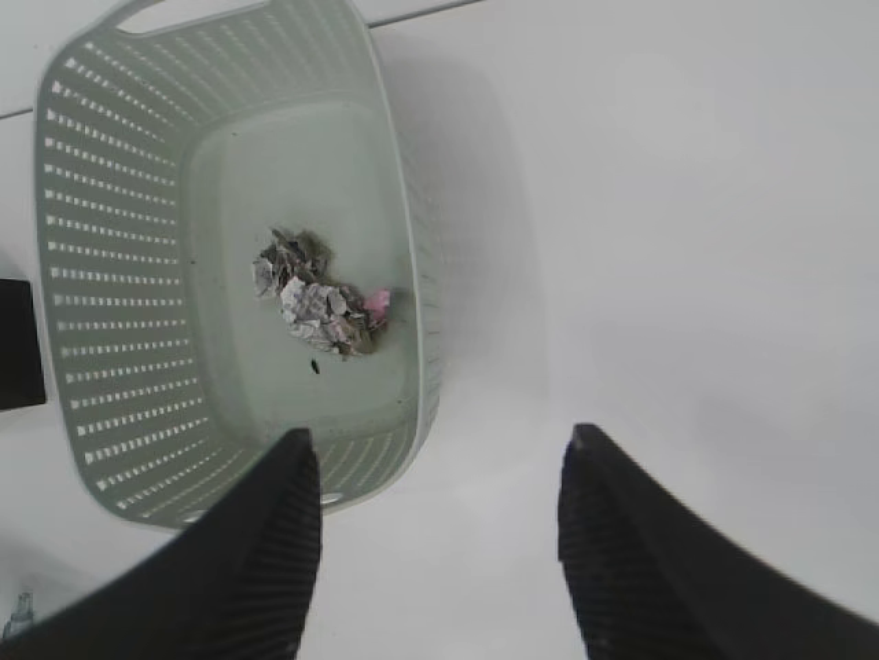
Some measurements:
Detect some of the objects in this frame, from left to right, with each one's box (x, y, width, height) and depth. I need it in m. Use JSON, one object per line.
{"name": "black box", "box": [0, 279, 47, 131], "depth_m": 0.372}
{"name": "green plastic basket", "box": [36, 0, 405, 528], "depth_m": 0.356}
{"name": "pink crumpled wrapper", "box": [363, 289, 28, 34], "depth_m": 0.328}

